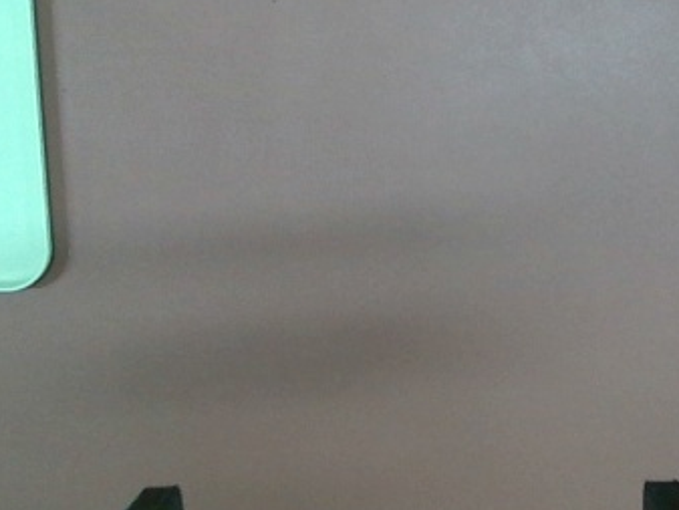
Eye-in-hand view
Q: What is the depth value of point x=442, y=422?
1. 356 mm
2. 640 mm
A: 2. 640 mm
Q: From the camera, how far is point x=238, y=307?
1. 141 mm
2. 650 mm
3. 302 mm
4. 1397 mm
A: 2. 650 mm
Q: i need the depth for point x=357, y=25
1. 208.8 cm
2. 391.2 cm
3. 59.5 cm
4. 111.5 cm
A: 3. 59.5 cm
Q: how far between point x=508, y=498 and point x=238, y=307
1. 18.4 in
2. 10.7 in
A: 2. 10.7 in
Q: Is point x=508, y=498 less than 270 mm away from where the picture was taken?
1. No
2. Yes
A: 1. No
